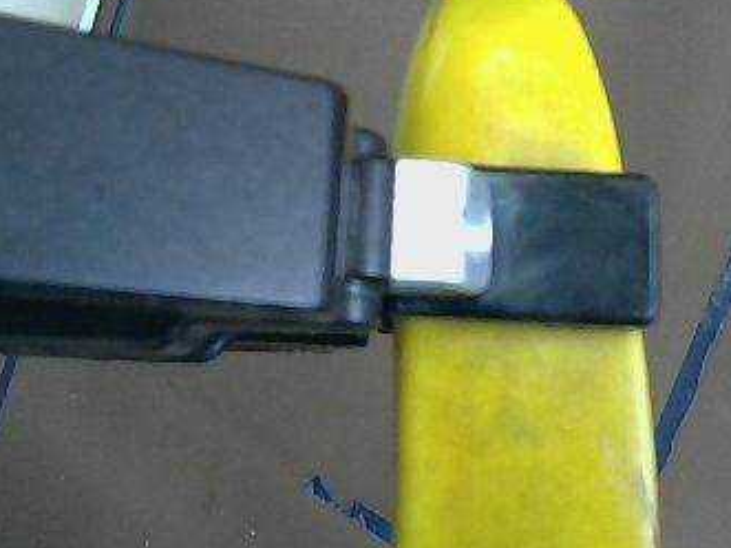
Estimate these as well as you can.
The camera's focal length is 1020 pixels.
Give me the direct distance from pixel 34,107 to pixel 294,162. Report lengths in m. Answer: I'd say 0.028m.
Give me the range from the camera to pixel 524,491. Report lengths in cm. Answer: That's 13.7cm.
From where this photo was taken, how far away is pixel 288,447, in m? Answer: Maybe 0.558m.
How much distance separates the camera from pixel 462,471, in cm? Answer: Approximately 13.7cm.
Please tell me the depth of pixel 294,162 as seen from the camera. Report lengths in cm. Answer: Roughly 11.2cm.
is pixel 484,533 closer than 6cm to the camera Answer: No
